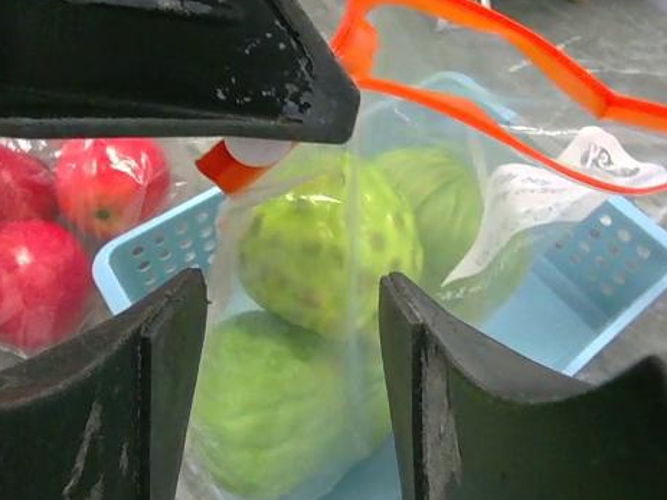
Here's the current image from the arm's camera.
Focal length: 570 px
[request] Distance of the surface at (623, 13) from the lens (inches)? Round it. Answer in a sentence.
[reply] The surface at (623, 13) lies at roughly 24 in from the camera.
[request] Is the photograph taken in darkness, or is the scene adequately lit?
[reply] The scene is adequately lit.
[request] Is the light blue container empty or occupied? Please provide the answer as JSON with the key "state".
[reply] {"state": "occupied"}
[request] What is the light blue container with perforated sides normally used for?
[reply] It is normally used for holding, storing or carrying items.
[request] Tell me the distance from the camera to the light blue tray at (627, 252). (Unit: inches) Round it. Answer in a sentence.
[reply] The z-distance from the camera to the light blue tray at (627, 252) is 15 in.
